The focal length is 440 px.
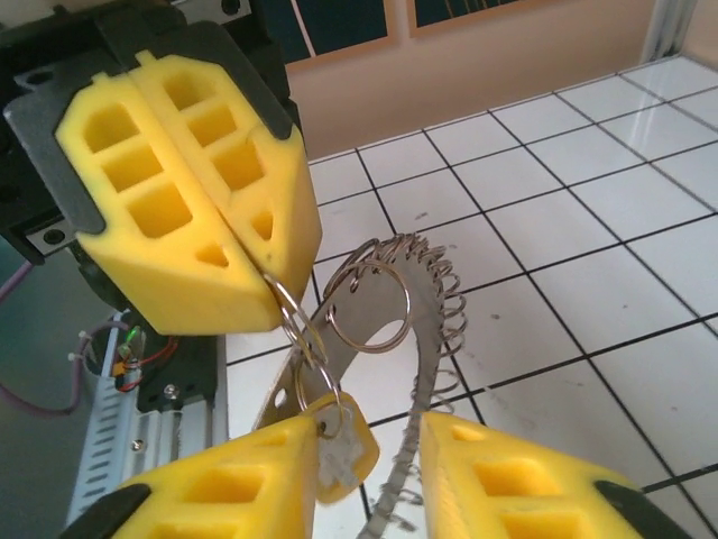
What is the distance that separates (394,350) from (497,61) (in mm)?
513

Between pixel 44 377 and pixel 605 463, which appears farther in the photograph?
pixel 44 377

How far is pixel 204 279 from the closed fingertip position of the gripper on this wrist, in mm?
47

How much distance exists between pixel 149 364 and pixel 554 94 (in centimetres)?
63.4

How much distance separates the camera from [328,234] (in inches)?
20.42

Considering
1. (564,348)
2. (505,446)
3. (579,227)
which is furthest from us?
(579,227)

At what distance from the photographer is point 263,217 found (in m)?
0.091

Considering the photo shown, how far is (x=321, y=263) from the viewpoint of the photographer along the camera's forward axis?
0.487m

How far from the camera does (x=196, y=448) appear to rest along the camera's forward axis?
1.190 ft

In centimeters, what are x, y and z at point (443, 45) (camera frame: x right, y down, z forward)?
(12.3, -33.1, 63.8)

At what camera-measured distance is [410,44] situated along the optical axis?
62.7 centimetres

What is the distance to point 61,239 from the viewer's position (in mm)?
143

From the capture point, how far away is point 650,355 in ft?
1.133

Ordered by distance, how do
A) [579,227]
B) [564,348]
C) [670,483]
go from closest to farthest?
[670,483], [564,348], [579,227]

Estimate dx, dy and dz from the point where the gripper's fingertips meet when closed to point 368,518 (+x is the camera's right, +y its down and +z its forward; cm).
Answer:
(0.5, 13.3, 20.9)

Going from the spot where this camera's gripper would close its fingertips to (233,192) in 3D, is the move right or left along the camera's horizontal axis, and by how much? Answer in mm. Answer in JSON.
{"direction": "left", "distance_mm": 28}

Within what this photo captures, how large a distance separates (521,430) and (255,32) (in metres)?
0.307

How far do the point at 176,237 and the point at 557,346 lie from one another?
351 mm

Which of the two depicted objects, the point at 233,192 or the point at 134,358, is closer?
the point at 233,192

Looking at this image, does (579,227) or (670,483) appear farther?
(579,227)

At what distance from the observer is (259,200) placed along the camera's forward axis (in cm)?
9.1

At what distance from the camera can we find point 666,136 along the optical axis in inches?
20.76

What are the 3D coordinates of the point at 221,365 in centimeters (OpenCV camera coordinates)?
(-12.9, 8.6, 41.6)

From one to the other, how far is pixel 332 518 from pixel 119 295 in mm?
237

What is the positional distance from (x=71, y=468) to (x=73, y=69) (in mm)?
388

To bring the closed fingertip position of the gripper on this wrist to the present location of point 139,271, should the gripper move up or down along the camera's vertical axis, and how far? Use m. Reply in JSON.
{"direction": "up", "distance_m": 0.035}

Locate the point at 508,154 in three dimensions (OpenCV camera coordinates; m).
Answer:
(0.190, -0.152, 0.560)
